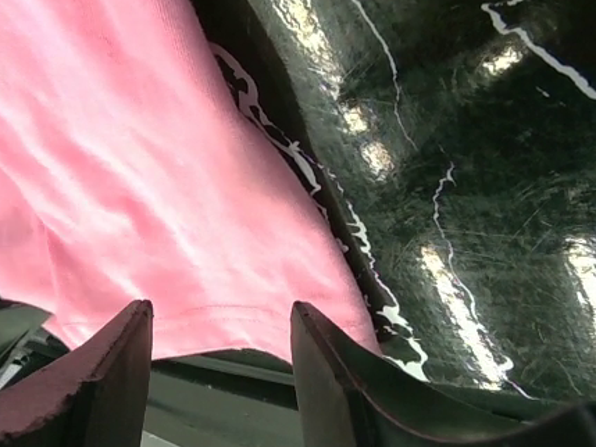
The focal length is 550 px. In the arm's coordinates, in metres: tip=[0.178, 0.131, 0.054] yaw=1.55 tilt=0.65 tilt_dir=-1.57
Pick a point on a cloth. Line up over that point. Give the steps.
Cloth: pixel (40, 18)
Where the gripper would land: (291, 230)
Gap right in the picture ≈ -0.082 m
Gap up in the picture ≈ 0.048 m
Picture right, in the arm's axes = (cos(yaw), sin(yaw)) = (cos(1.55), sin(1.55)) = (0.021, 1.000)
Picture up, in the arm's axes = (-sin(yaw), cos(yaw)) = (-1.000, 0.021)
Move = gap right × picture right + gap up × picture up = -0.082 × (0.021, 1.000) + 0.048 × (-1.000, 0.021) = (-0.050, -0.081) m
New position = tip + move = (0.178, 0.131) + (-0.050, -0.081) = (0.128, 0.050) m
Length of the move = √((-0.050)² + (-0.081)²) = 0.095 m
Lined up before moving (within 0.02 m)? 0.095 ≥ 0.02, so no
